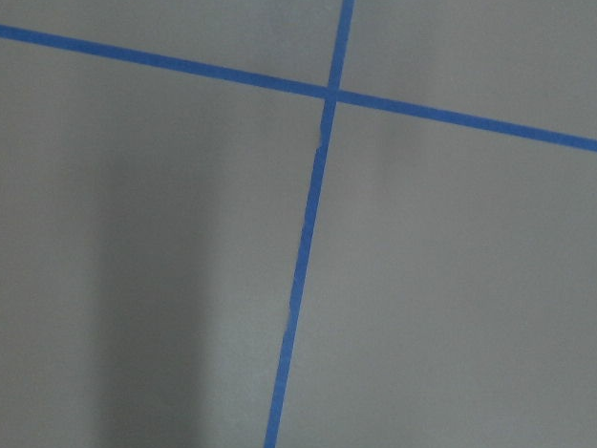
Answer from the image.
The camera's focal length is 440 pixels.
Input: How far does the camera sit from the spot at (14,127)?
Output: Approximately 35.3 centimetres.
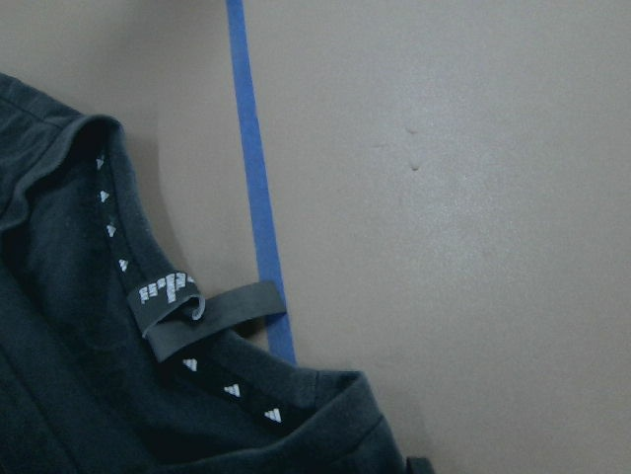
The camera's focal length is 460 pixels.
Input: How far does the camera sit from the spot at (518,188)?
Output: Approximately 20.2 centimetres.
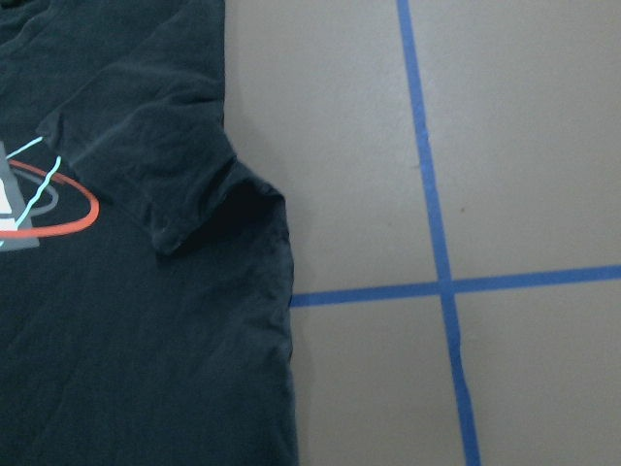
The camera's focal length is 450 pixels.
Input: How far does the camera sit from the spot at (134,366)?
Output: Approximately 33.1 centimetres.
